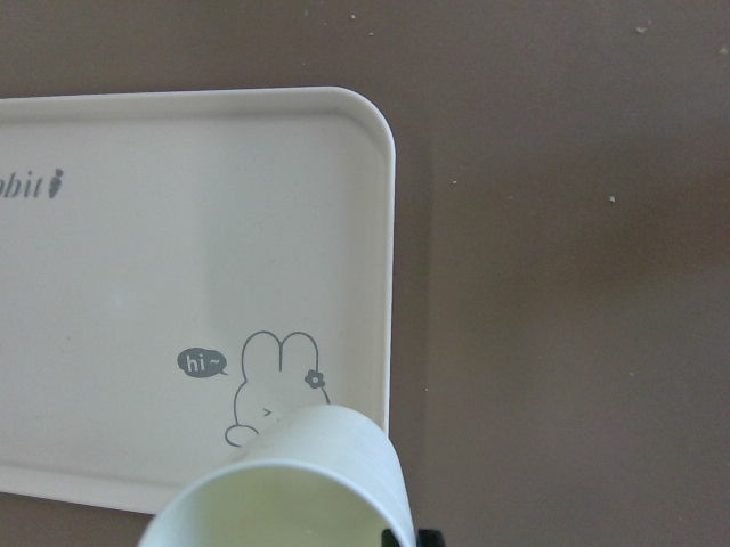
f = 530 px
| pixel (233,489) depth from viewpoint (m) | 0.19 |
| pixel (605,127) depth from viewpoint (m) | 0.24 |
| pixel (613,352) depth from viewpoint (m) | 0.25 |
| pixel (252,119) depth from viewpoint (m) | 0.27 |
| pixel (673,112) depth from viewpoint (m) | 0.24 |
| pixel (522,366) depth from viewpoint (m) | 0.25 |
